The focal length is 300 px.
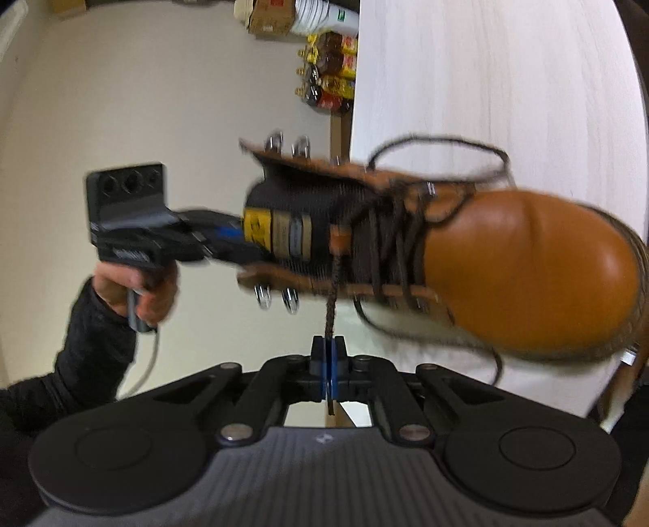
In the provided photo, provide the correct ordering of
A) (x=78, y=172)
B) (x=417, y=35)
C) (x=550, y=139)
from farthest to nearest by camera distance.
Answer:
(x=78, y=172)
(x=417, y=35)
(x=550, y=139)

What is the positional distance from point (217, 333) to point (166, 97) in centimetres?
144.3

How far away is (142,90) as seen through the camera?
1292 mm

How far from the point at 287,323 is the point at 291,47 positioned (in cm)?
181.2

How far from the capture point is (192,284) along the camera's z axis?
5.093 ft

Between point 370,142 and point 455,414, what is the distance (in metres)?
0.372

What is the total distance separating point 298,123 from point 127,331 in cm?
171.1

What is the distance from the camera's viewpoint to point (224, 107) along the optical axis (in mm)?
1500

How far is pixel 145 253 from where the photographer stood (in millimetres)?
194

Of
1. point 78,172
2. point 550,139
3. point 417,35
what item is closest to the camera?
point 550,139

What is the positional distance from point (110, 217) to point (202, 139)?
155.5cm

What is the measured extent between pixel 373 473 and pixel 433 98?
0.293m

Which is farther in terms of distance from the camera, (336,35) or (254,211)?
(336,35)

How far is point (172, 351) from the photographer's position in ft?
5.072

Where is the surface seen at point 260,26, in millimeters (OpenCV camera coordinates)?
(-418, -1559, 1367)

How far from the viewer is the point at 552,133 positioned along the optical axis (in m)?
0.132

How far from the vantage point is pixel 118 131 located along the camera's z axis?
1.287 metres

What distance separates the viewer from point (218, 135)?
1.516 m

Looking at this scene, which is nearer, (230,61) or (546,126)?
(546,126)

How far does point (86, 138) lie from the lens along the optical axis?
120.5 centimetres

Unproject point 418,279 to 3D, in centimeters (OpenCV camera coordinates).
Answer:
(5.3, 0.1, 17.0)

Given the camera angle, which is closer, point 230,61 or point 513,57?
point 513,57

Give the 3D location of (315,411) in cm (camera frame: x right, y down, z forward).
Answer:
(-8.0, 93.2, 195.5)
